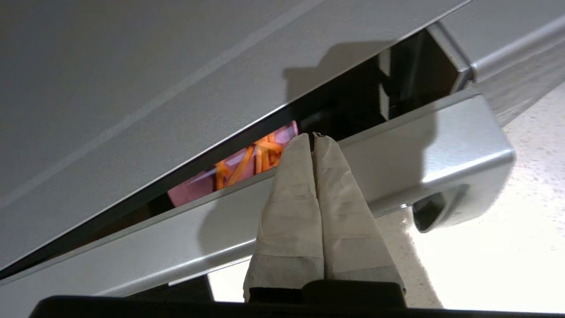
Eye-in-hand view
Estimate how far from the lens point x=526, y=130 is. Report lengths in mm. Leave out the unit. -> 326
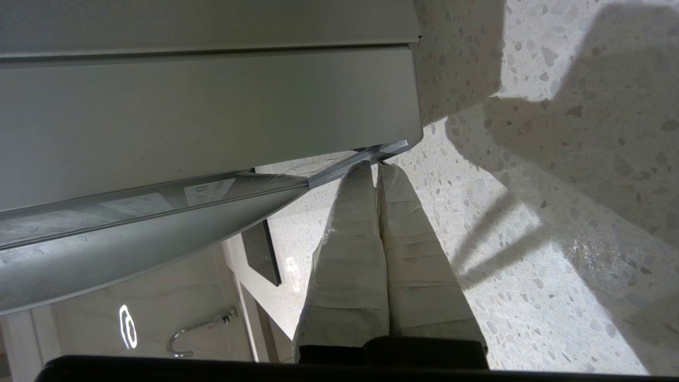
Estimate how far from the lens point x=104, y=330 is. Report lengths in mm. Leave out the unit. -> 1625
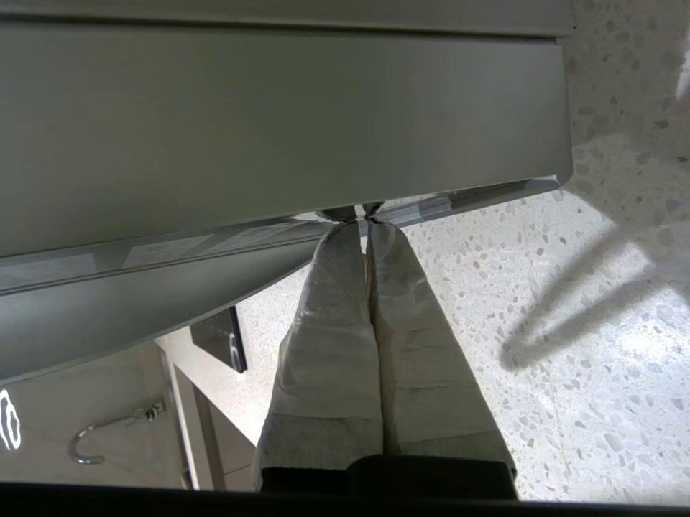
Estimate how far from the lens point x=168, y=469 is. Report lengths in mm. Leave out the unit. -> 1755
